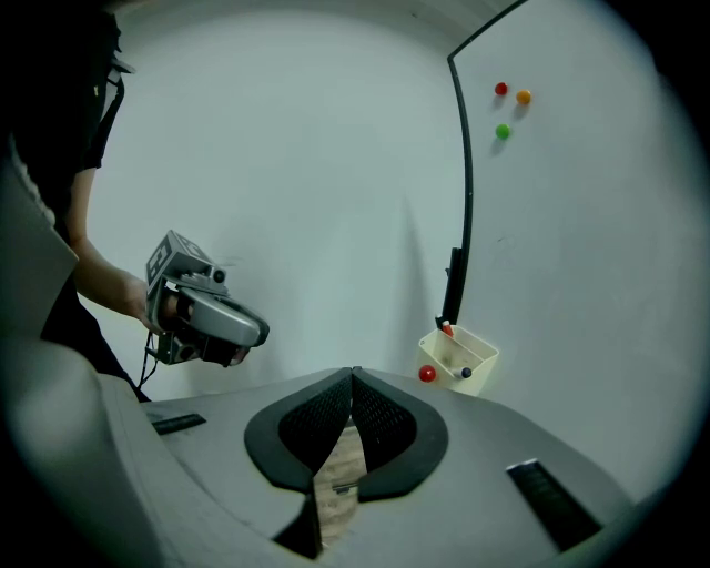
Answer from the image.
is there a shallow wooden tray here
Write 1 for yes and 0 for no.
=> 0
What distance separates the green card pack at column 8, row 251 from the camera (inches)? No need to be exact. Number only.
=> not in the image
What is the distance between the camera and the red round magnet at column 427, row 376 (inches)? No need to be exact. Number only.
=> 10
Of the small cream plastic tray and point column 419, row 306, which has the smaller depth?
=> small cream plastic tray
